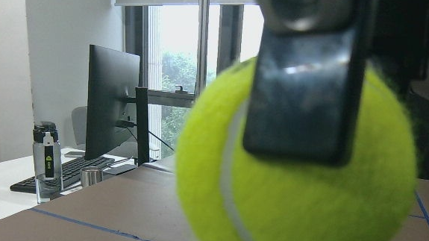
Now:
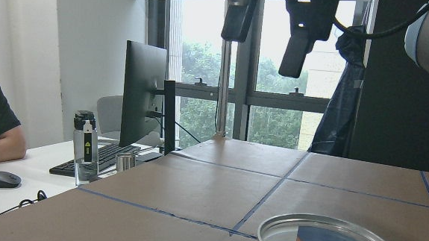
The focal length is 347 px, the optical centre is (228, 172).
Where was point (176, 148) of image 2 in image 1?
[151, 160]
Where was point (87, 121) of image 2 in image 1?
[47, 133]
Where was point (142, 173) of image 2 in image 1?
[108, 189]
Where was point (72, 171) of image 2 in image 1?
[34, 187]
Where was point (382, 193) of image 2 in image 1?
hidden
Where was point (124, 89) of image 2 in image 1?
[89, 97]
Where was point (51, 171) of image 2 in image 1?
[11, 188]
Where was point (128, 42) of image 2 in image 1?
[91, 46]
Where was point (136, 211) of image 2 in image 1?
[95, 234]
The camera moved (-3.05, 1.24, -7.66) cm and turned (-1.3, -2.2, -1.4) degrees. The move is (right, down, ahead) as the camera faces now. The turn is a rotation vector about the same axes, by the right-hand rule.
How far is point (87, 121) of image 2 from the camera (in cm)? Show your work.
Match in image 1: (47, 133)
Lens distortion: small
Without the rotation = (47, 133) rotated by (1.3, 2.2, 1.4) degrees = (64, 122)
Disparity in x = 64 - 87 = -23 px
Pixels from centre = 64 - 228 = -164 px
Depth = (focal length · move right - pixels from centre · move ahead) / disparity = (347 · (-3.05) - (-164) · (-7.66)) / (-23) = (-1058.35 - 1256.24) / (-23) = -2314.59 / (-23) = 100.6 cm
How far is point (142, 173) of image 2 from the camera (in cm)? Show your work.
Match in image 1: (108, 189)
Lens distortion: small
Without the rotation = (108, 189) rotated by (1.3, 2.2, 1.4) degrees = (123, 178)
Disparity in x = 123 - 142 = -19 px
Pixels from centre = 123 - 228 = -105 px
Depth = (focal length · move right - pixels from centre · move ahead) / disparity = (347 · (-3.05) - (-105) · (-7.66)) / (-19) = (-1058.35 - 804.3) / (-19) = -1862.65 / (-19) = 98.0 cm
